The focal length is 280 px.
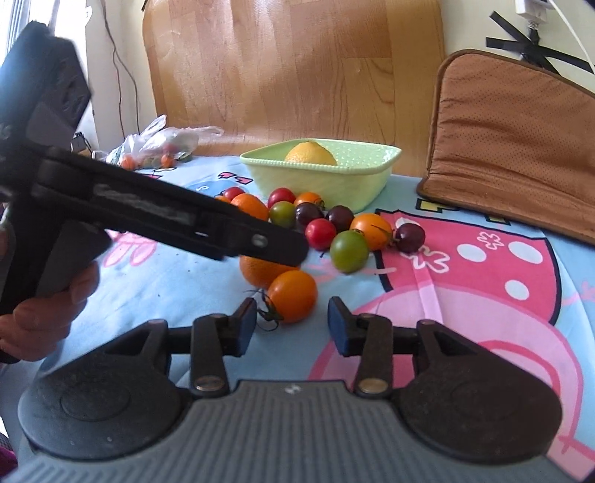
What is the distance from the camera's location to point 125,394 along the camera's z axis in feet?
0.151

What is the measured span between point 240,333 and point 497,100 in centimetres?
45.8

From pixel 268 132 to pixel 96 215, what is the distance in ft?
1.733

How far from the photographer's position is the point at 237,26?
445mm

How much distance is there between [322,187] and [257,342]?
0.558ft

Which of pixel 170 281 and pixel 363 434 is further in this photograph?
pixel 170 281

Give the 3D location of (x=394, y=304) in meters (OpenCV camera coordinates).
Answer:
(0.066, 0.041, 0.164)

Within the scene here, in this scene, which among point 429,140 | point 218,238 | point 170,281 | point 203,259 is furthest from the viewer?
point 429,140

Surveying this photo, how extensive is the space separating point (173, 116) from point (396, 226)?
68.7 cm

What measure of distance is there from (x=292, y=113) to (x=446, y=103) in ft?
0.952

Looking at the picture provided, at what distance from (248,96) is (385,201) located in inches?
15.73

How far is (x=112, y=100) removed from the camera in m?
0.665

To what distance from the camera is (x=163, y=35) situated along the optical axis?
0.531 m

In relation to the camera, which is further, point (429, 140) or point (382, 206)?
point (429, 140)

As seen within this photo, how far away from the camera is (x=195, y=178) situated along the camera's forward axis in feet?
1.434

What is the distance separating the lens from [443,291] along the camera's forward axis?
0.166 meters

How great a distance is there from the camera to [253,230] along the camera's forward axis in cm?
11.4

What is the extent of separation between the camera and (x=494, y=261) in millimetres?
188

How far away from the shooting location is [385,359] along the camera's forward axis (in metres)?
0.068

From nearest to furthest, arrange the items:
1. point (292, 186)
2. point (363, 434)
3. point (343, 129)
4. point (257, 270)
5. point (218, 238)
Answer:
point (363, 434) → point (218, 238) → point (257, 270) → point (292, 186) → point (343, 129)

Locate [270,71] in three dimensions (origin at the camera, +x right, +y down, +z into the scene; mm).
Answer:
(-39, -329, 471)

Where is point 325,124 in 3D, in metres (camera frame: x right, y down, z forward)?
(0.066, -0.218, 0.488)

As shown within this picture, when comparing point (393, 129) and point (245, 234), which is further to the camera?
point (393, 129)
